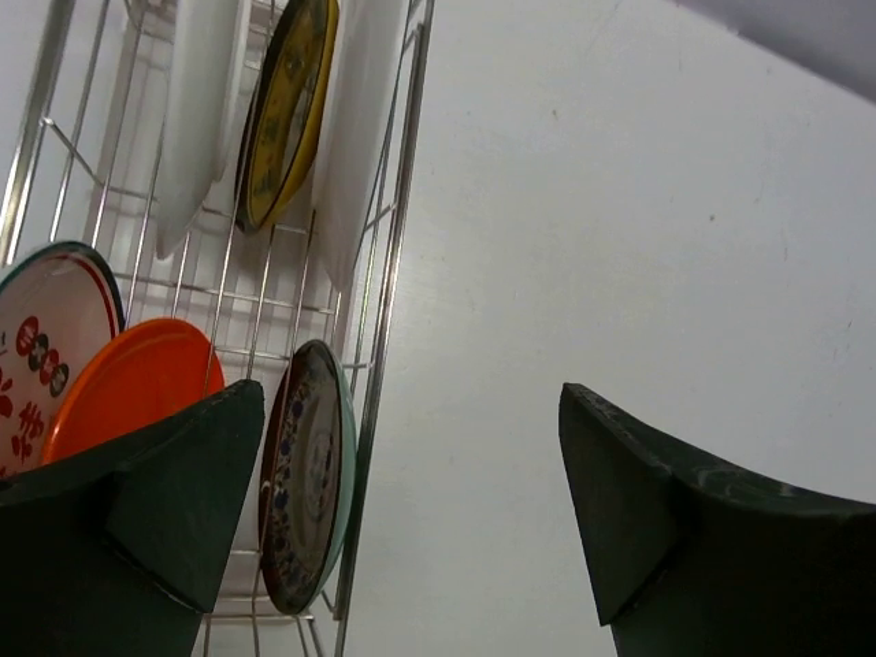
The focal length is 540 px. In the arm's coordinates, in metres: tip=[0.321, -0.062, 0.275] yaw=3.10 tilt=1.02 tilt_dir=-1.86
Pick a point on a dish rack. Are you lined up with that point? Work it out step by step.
Dish rack: pixel (256, 293)
Where the gripper would land if lowered vertically: (308, 387)
Offset right in the image ≈ -0.026 m
Offset up in the image ≈ 0.066 m
Image right, in the arm's axes = (cos(yaw), sin(yaw)) = (cos(3.10), sin(3.10)) = (-0.999, 0.042)
Image up, in the arm's axes = (-sin(yaw), cos(yaw)) = (-0.042, -0.999)
Move = offset right * image right + offset up * image up = -0.026 * (-0.999, 0.042) + 0.066 * (-0.042, -0.999) = (0.023, -0.067) m
Goal = tip + move = (0.321, -0.062) + (0.023, -0.067) = (0.344, -0.129) m
Distance to move = sqrt(0.023^2 + (-0.067)^2) = 0.071 m
Lined up (within 0.02 m)? 0.071 >= 0.02, so no
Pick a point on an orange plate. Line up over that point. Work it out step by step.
Orange plate: pixel (144, 377)
Where the gripper would land if lowered vertically: (308, 387)
Offset right in the image ≈ -0.086 m
Offset up in the image ≈ 0.005 m
Image right, in the arm's axes = (cos(yaw), sin(yaw)) = (cos(3.10), sin(3.10)) = (-0.999, 0.042)
Image up, in the arm's axes = (-sin(yaw), cos(yaw)) = (-0.042, -0.999)
Move = offset right * image right + offset up * image up = -0.086 * (-0.999, 0.042) + 0.005 * (-0.042, -0.999) = (0.086, -0.009) m
Goal = tip + move = (0.321, -0.062) + (0.086, -0.009) = (0.407, -0.071) m
Distance to move = sqrt(0.086^2 + (-0.009)^2) = 0.086 m
Already lined up (within 0.02 m)? 0.086 >= 0.02, so no
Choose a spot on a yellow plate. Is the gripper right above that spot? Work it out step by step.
Yellow plate: pixel (275, 160)
Where the gripper would land if lowered vertically: (308, 387)
Offset right in the image ≈ -0.020 m
Offset up in the image ≈ 0.146 m
Image right, in the arm's axes = (cos(yaw), sin(yaw)) = (cos(3.10), sin(3.10)) = (-0.999, 0.042)
Image up, in the arm's axes = (-sin(yaw), cos(yaw)) = (-0.042, -0.999)
Move = offset right * image right + offset up * image up = -0.020 * (-0.999, 0.042) + 0.146 * (-0.042, -0.999) = (0.014, -0.147) m
Goal = tip + move = (0.321, -0.062) + (0.014, -0.147) = (0.335, -0.209) m
Distance to move = sqrt(0.014^2 + (-0.147)^2) = 0.148 m
Lined up (within 0.02 m)? 0.148 >= 0.02, so no
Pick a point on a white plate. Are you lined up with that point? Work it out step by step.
White plate: pixel (205, 34)
Where the gripper would land if lowered vertically: (308, 387)
Offset right in the image ≈ -0.059 m
Offset up in the image ≈ 0.132 m
Image right, in the arm's axes = (cos(yaw), sin(yaw)) = (cos(3.10), sin(3.10)) = (-0.999, 0.042)
Image up, in the arm's axes = (-sin(yaw), cos(yaw)) = (-0.042, -0.999)
Move = offset right * image right + offset up * image up = -0.059 * (-0.999, 0.042) + 0.132 * (-0.042, -0.999) = (0.053, -0.134) m
Goal = tip + move = (0.321, -0.062) + (0.053, -0.134) = (0.374, -0.196) m
Distance to move = sqrt(0.053^2 + (-0.134)^2) = 0.144 m
Lined up (within 0.02 m)? 0.144 >= 0.02, so no
